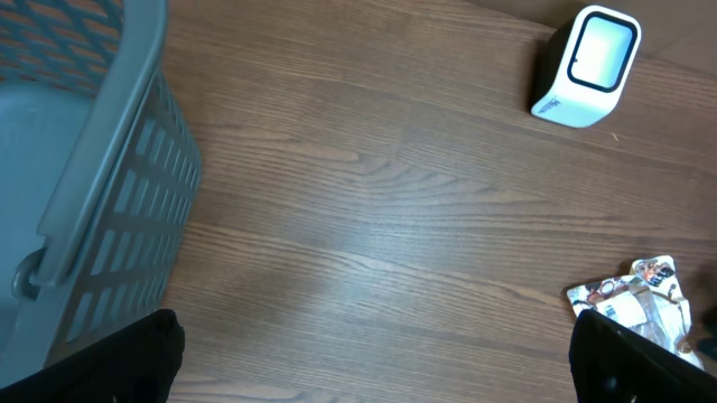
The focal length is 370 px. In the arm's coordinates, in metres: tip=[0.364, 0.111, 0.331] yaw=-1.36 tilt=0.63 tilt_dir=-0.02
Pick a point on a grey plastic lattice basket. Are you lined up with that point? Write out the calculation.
Grey plastic lattice basket: pixel (101, 161)
Where the gripper would land if lowered straight down: (311, 276)
Error right in the image ~ -0.103 m
Error up in the image ~ 0.061 m
Image right, in the arm's axes = (cos(yaw), sin(yaw)) = (cos(-1.36), sin(-1.36)) = (0.209, -0.978)
Image up, in the arm's axes = (-sin(yaw), cos(yaw)) = (0.978, 0.209)
Move = error right * image right + error up * image up = -0.103 * (0.209, -0.978) + 0.061 * (0.978, 0.209) = (0.038, 0.113) m
Target = tip + move = (0.364, 0.111) + (0.038, 0.113) = (0.402, 0.224) m
Distance to move = sqrt(0.038**2 + 0.113**2) = 0.119 m
Lined up (within 0.02 m)? 0.119 >= 0.02, so no
